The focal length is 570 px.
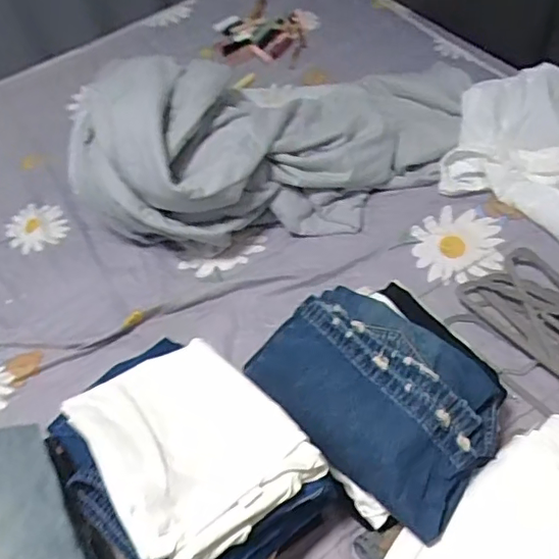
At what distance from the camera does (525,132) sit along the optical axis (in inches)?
44.56

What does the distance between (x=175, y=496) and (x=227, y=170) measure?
1.808ft

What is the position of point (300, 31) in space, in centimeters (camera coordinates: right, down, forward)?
(5.7, -66.9, 158.6)

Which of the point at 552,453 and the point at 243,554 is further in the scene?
the point at 552,453

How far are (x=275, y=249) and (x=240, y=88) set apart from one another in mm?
474

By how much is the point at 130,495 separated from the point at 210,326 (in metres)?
0.425

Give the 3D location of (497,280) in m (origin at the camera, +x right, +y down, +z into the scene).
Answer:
(0.387, 0.001, 1.006)

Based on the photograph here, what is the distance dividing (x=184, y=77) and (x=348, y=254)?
473 mm

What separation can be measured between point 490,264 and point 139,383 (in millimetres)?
654

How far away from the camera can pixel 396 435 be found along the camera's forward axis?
0.712 m

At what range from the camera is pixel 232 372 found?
777mm

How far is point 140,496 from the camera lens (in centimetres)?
62.0

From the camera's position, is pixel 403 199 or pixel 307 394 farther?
pixel 403 199

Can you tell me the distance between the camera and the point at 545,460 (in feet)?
2.407

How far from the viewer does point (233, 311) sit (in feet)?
3.398

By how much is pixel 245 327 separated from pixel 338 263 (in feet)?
0.710

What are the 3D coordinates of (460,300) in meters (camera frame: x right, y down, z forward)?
(0.319, 0.037, 0.996)

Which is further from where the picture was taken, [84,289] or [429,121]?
[429,121]

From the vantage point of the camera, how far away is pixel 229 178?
3.213 ft

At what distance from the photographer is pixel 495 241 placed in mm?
1066

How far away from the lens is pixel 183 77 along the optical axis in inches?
44.63

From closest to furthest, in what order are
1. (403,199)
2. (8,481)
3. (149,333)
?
(8,481), (149,333), (403,199)

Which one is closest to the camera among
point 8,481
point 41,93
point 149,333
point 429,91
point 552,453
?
point 8,481
